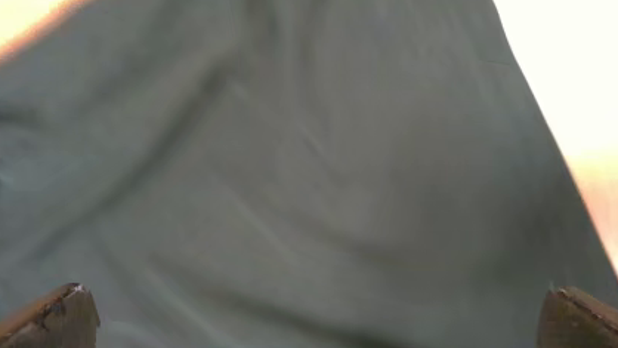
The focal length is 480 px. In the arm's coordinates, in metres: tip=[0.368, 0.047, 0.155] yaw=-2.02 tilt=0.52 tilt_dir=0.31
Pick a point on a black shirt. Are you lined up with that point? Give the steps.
Black shirt: pixel (293, 169)
Spot straight below the gripper: (434, 185)
Gap right in the picture: about -0.081 m
Gap up in the picture: about 0.004 m
Picture right, in the arm's axes = (cos(yaw), sin(yaw)) = (cos(-2.02), sin(-2.02)) = (-0.434, -0.901)
Picture up, in the arm's axes = (-sin(yaw), cos(yaw)) = (0.901, -0.434)
Move = gap right * picture right + gap up * picture up = -0.081 * (-0.434, -0.901) + 0.004 * (0.901, -0.434) = (0.039, 0.071) m
Target = tip + move = (0.368, 0.047) + (0.039, 0.071) = (0.407, 0.118) m
Distance to move = sqrt(0.039^2 + 0.071^2) = 0.081 m
Lined up (within 0.02 m)? 0.081 >= 0.02, so no
